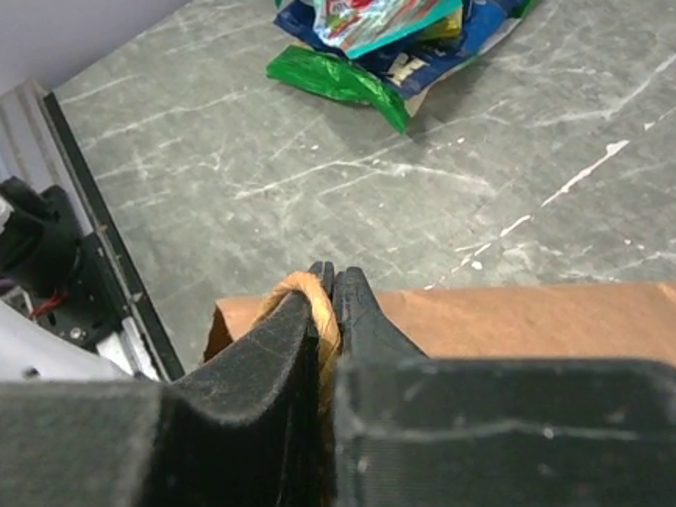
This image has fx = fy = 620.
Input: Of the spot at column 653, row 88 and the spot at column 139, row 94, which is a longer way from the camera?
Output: the spot at column 139, row 94
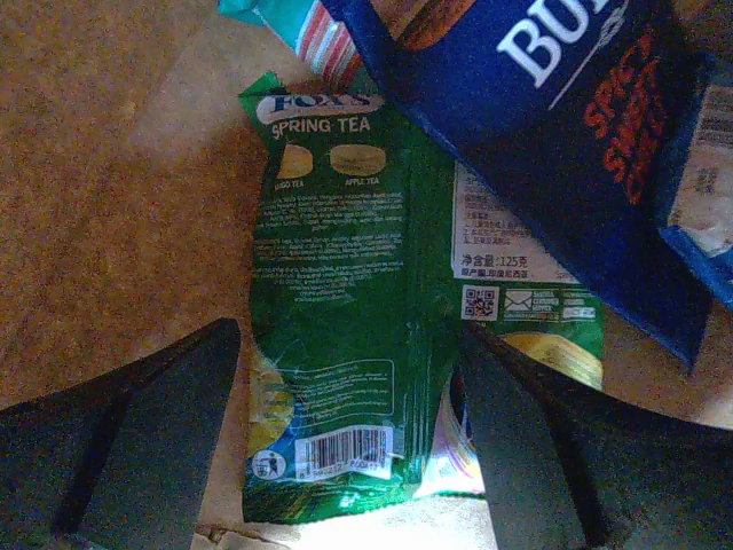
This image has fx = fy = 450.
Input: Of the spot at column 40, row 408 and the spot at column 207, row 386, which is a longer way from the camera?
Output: the spot at column 207, row 386
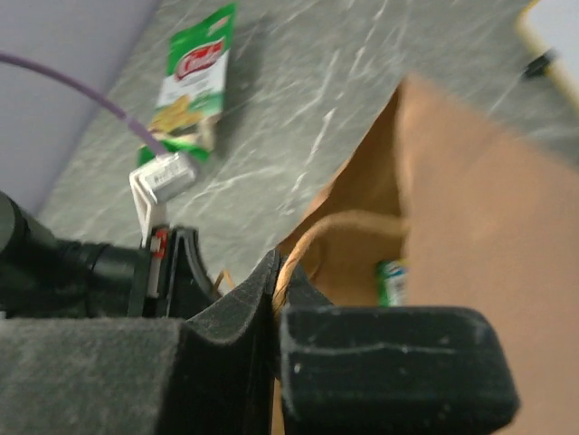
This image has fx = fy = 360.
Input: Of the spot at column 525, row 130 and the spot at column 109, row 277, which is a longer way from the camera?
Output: the spot at column 525, row 130
